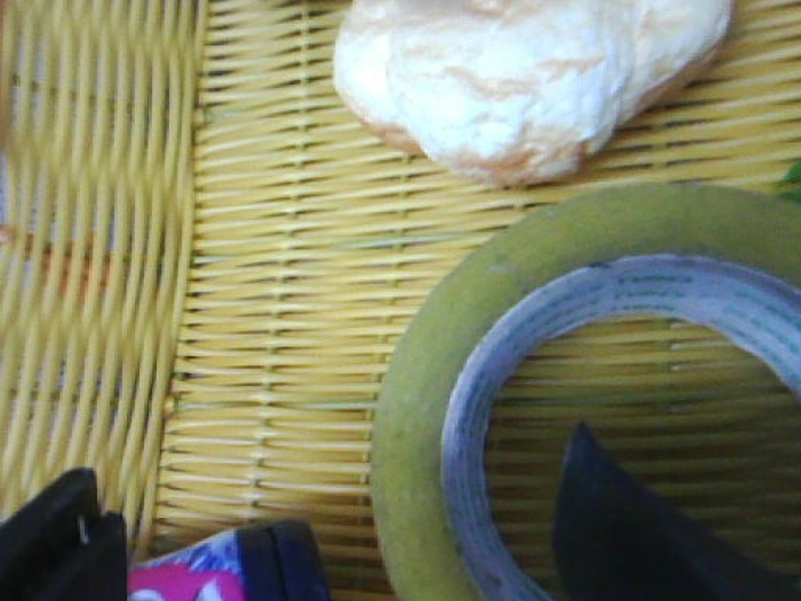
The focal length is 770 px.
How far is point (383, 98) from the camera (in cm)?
19.4
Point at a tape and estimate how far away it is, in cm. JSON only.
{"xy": [728, 261], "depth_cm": 14.8}
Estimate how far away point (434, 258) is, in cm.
21.8
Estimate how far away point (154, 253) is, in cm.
23.7
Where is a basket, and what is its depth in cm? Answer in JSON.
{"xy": [177, 261], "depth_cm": 24.1}
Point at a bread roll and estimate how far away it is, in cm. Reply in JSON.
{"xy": [499, 61], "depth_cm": 17.3}
